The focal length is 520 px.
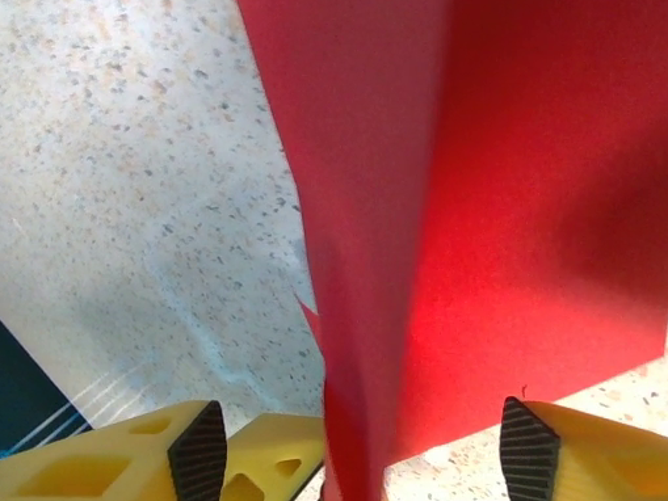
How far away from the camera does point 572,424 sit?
0.077 metres

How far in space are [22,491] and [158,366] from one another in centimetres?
28.2

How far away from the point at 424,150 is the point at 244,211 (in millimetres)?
83

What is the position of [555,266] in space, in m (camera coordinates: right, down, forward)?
(0.045, 0.003, 0.102)

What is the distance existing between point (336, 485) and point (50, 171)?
21.0cm

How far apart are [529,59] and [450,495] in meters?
0.169

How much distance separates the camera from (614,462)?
69mm

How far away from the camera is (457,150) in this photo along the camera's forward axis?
99mm

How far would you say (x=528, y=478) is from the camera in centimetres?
8.1

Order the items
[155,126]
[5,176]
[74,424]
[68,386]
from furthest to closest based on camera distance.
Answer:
[74,424] → [68,386] → [5,176] → [155,126]

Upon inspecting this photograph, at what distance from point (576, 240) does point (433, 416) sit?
7.7 centimetres

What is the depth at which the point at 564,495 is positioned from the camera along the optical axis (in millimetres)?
67

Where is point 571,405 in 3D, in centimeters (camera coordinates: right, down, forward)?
(6.1, 4.0, 13.0)

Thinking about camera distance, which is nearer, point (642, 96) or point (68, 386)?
point (642, 96)

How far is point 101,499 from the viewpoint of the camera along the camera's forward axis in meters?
0.063

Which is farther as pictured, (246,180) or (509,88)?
(246,180)

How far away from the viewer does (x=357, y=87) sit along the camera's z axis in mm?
108

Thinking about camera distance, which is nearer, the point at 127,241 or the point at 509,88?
the point at 509,88

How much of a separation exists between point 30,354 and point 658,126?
2.305 feet

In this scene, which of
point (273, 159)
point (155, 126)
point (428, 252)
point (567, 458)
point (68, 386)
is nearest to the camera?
point (567, 458)

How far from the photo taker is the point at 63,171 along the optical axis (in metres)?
0.244

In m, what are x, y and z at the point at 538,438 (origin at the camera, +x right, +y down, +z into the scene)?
(0.031, 0.028, 0.076)

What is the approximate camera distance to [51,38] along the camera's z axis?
0.182 m
